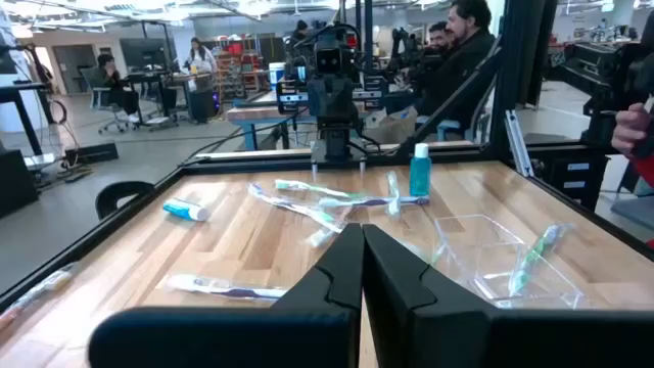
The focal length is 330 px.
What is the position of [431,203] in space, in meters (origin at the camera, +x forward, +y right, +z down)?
(0.473, 0.146, 0.025)

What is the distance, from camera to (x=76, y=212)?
7.285 ft

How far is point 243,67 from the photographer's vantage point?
3.634 m

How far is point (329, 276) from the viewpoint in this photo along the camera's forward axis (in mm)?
69

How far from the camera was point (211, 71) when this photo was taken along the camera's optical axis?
3725 mm

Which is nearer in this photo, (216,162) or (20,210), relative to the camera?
(216,162)

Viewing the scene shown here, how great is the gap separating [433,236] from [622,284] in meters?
0.177

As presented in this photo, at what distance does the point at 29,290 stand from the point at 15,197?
9.998ft

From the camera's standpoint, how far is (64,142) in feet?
11.823

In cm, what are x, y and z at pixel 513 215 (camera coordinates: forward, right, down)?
(42.7, 23.9, 3.7)

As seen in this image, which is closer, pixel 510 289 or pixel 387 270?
pixel 387 270

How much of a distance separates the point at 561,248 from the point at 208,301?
0.376 meters

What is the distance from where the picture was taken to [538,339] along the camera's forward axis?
35 millimetres

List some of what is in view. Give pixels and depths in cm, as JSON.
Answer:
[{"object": "broad black crossbar", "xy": [225, 332], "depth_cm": 3.5}]

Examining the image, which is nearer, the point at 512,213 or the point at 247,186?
the point at 512,213

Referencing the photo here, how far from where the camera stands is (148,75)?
3789mm

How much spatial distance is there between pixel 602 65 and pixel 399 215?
2.018ft

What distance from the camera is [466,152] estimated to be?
0.646m
